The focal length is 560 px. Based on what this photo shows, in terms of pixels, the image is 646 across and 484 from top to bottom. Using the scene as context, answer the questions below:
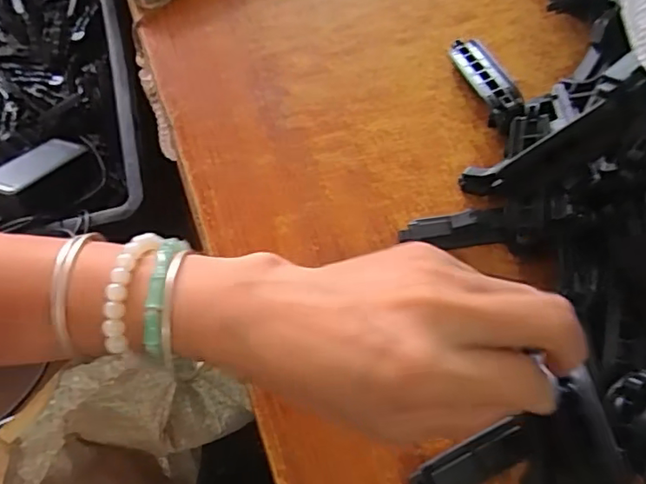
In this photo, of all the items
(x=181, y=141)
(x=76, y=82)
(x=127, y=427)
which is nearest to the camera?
(x=181, y=141)

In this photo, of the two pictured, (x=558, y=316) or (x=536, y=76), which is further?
(x=536, y=76)

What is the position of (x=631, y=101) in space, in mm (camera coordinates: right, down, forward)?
(128, -58, 232)

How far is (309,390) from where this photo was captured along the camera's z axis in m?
0.205

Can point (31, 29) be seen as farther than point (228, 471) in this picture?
Yes

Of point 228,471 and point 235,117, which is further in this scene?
point 228,471

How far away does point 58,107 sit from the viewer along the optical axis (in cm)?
75.2

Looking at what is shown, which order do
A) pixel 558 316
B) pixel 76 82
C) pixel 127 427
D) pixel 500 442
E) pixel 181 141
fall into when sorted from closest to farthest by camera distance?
1. pixel 558 316
2. pixel 500 442
3. pixel 181 141
4. pixel 127 427
5. pixel 76 82

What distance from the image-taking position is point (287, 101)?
331 millimetres

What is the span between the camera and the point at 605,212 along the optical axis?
9.84 inches

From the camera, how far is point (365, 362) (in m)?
0.183

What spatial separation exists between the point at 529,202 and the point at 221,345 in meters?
0.163

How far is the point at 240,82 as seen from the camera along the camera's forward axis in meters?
0.338

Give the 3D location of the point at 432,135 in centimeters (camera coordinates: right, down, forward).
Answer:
(6.2, -6.0, 31.8)

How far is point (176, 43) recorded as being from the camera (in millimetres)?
353

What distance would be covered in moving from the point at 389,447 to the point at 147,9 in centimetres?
30.0

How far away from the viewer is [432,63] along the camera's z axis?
13.37 inches

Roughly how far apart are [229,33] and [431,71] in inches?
5.01

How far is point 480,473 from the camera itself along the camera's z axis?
234 mm

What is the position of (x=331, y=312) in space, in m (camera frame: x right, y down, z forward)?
(0.003, 0.025, 0.201)

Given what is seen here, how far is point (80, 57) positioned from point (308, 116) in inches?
23.37

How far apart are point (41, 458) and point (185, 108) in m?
0.207

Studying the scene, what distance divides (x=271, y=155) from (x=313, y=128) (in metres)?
0.029
